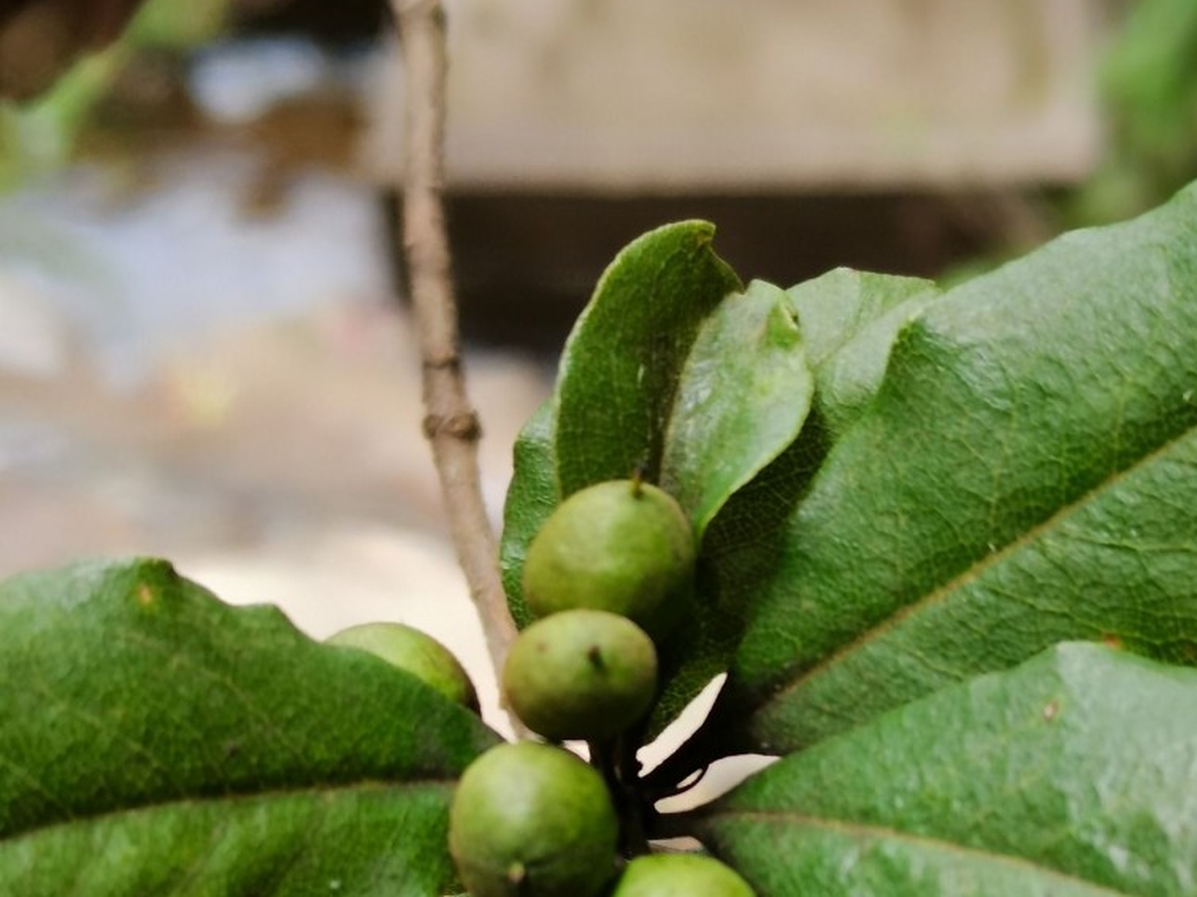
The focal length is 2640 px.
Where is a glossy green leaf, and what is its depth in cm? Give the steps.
Pixel: (790, 468)
Endpoints: (657, 728), (866, 274)
Apparent span = √((866 − 657)² + (728 − 274)²) = 500 px
Physical span ≈ 2.5 cm
Depth = focal length × physical span ÷ apparent span = 2640 × 2.5 ÷ 500 = 13.2 cm
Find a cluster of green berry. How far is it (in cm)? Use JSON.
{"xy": [571, 805], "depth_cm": 11.5}
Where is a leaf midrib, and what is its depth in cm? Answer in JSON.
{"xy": [1064, 875], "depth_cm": 11.4}
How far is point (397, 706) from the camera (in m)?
0.121
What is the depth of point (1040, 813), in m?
0.115
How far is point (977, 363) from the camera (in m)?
0.123
